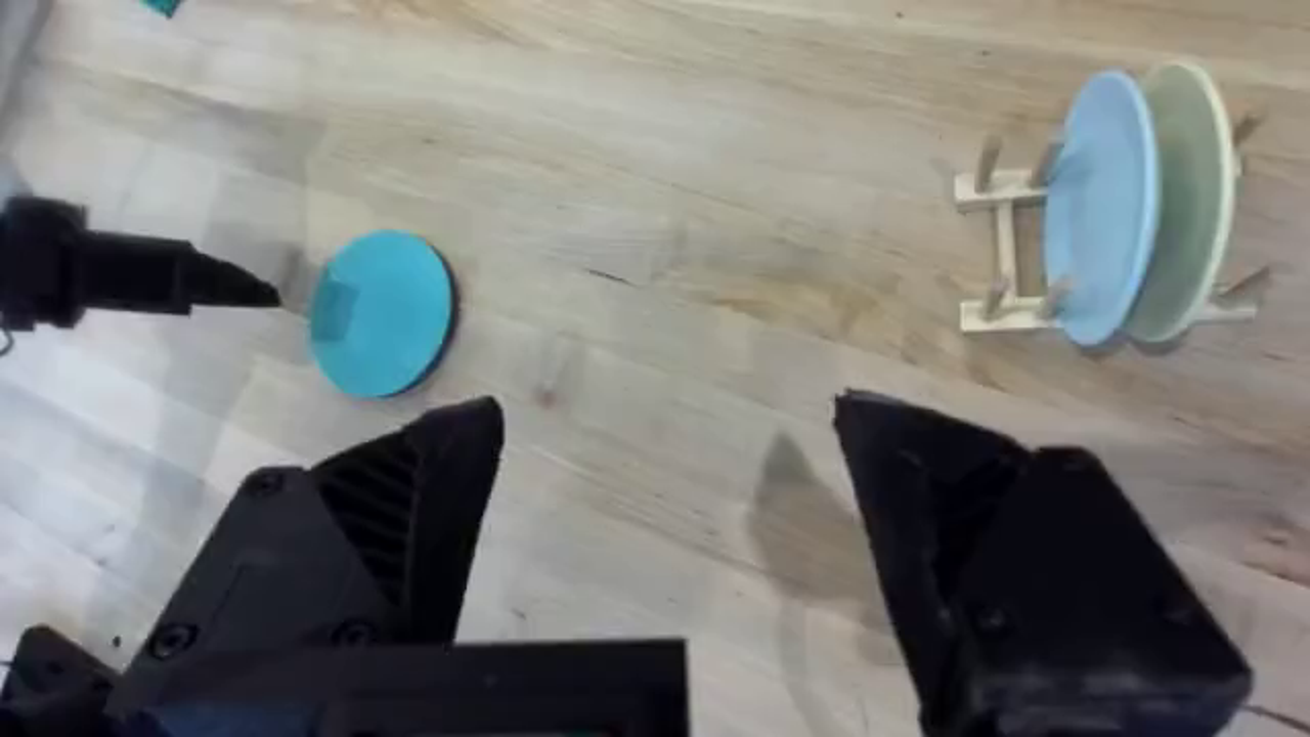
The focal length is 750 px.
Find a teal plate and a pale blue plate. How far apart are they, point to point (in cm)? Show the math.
Teal plate: pixel (379, 312), depth ≈ 51.1 cm
Pale blue plate: pixel (1100, 205), depth ≈ 31.6 cm
Difference across the image ≈ 38.0 cm
Depth difference = 51.1 - 31.6 = 19.5 cm
Total distance = √(difference across the image² + depth difference²) = √(38.0² + 19.5²) = 42.7 cm
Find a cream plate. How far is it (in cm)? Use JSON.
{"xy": [1184, 185], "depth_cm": 28.7}
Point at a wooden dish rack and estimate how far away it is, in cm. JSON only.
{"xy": [1006, 256], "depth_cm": 38.3}
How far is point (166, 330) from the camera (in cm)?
57.8
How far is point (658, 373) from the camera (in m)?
0.444
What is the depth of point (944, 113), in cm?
41.4
